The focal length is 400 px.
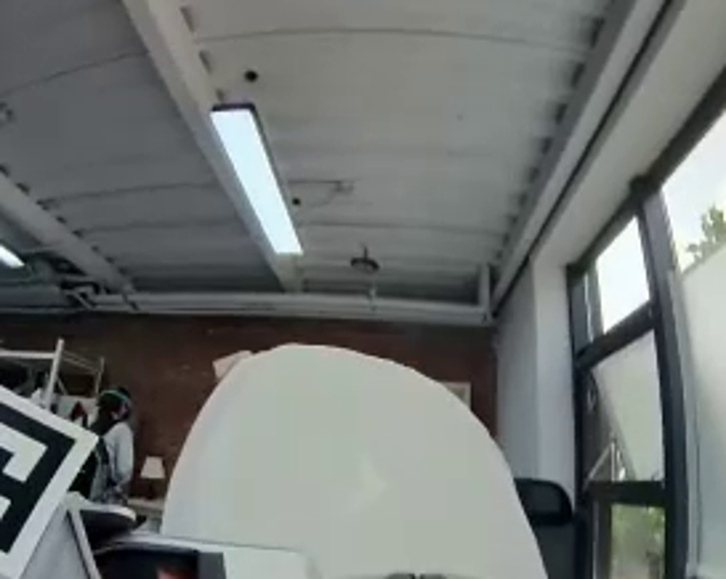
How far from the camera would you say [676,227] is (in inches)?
58.59

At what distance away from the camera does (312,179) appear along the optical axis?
8.312 feet

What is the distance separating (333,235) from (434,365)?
1.369m

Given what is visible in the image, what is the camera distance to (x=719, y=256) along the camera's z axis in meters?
1.189

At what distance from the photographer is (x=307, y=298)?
3289 mm

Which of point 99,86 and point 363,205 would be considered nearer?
point 99,86

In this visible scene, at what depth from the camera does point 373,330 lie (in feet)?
11.624

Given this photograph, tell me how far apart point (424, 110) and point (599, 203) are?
101.6 cm

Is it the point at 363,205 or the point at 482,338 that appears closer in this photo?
the point at 363,205

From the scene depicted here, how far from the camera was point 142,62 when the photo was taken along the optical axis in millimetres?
1791

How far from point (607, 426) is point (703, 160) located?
1.438 meters

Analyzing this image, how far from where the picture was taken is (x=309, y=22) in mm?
1594

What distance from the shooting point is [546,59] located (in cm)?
157.9

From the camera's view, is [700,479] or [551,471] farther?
[551,471]

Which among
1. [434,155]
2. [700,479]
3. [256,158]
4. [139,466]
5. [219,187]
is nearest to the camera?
[700,479]

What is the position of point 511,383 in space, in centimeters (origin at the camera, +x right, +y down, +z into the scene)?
(109.8, 67.3, 276.4)

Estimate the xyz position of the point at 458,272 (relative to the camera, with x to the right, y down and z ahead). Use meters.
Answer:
(0.808, -0.161, 3.390)

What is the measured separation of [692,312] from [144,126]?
2.856m

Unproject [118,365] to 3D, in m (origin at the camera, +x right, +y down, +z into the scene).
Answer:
(-2.405, 0.645, 3.631)

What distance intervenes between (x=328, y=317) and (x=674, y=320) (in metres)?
2.738

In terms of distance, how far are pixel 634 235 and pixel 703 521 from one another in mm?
1482

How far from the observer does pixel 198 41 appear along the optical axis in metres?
1.689

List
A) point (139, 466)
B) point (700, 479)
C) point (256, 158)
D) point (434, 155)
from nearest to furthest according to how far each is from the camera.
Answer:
point (700, 479)
point (256, 158)
point (434, 155)
point (139, 466)
